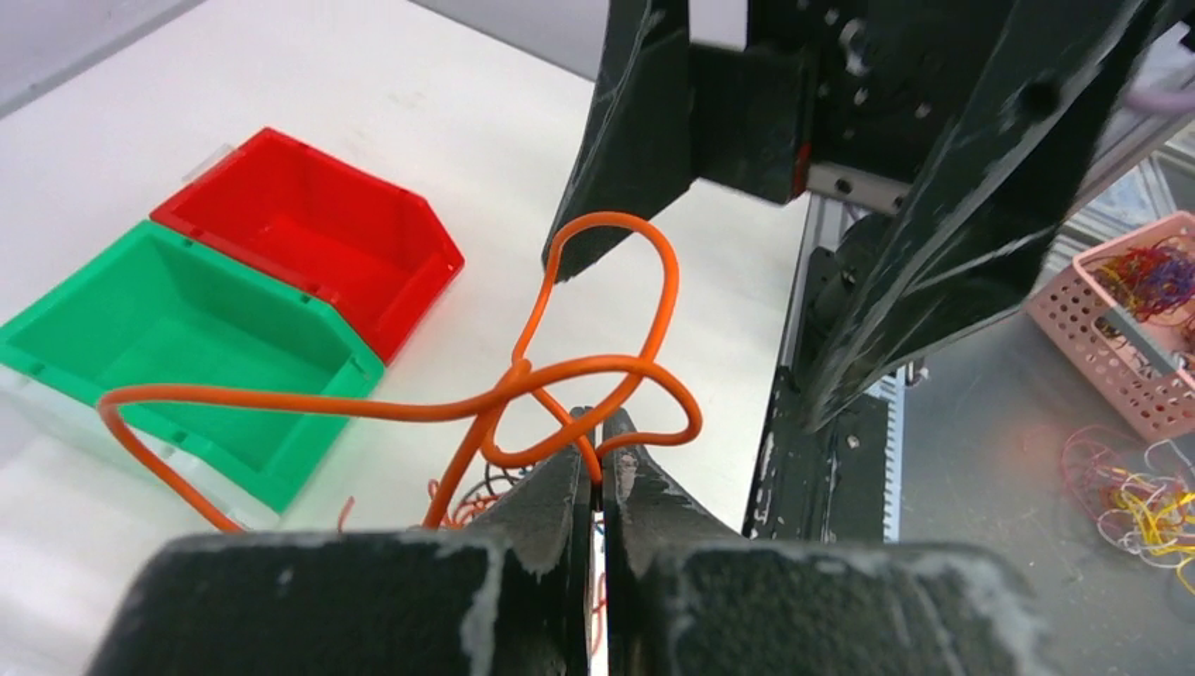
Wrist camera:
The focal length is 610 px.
[request] what length is the red box
Use centimetres. No need to be exact.
[reply] 18 centimetres
[request] If I'm looking through this camera, how far away is the pink basket? Use centimetres. No need to be exact.
[reply] 63 centimetres
